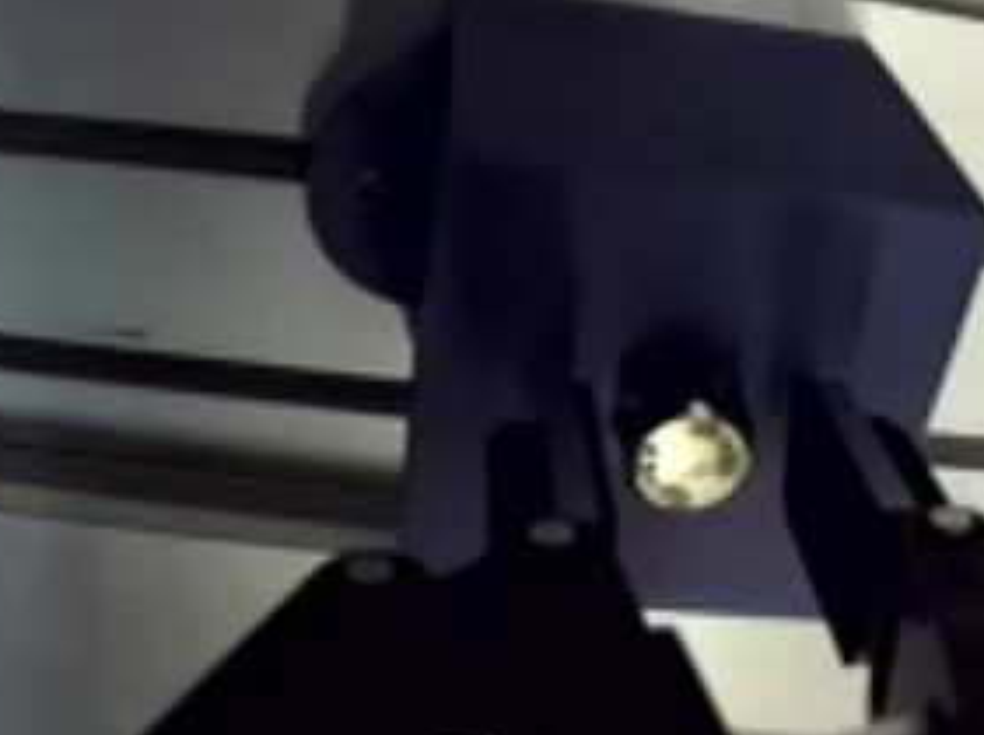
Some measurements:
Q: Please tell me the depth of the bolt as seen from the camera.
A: About 17.4 centimetres.
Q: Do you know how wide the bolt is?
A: About 1.5 centimetres.
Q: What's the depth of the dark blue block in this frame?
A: About 16.9 centimetres.
